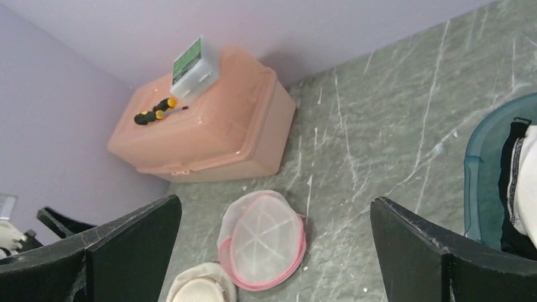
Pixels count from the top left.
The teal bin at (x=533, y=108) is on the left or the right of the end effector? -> right
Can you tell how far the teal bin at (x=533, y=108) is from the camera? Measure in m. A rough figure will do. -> 0.36
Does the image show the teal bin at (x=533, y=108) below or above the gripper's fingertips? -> above
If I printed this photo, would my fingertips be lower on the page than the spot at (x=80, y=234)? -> no
